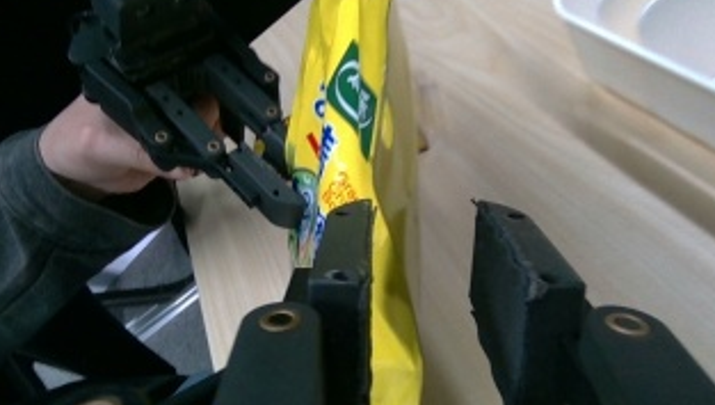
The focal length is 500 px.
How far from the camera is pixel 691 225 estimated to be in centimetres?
19.3

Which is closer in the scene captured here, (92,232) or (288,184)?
(288,184)

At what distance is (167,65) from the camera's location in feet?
0.807

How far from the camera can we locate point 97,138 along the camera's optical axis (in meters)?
0.283

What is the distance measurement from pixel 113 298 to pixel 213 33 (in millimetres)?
1338

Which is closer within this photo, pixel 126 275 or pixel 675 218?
pixel 675 218

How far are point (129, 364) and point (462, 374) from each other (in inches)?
17.76

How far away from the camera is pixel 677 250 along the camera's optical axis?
191mm

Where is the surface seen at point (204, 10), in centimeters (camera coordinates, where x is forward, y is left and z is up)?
(25.4, 7.7, 9.7)

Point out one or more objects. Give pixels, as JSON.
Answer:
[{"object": "pouch", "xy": [359, 90]}]

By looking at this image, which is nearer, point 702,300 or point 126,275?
point 702,300

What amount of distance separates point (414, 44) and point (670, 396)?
1.090ft

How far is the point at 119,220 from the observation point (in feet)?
1.122

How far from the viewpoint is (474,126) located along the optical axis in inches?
11.20

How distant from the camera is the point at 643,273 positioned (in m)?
0.193

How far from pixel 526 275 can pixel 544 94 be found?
22.1 cm

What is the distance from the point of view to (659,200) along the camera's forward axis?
20.5 centimetres

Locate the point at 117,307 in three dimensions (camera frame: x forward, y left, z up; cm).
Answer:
(142.0, 67.5, -29.7)
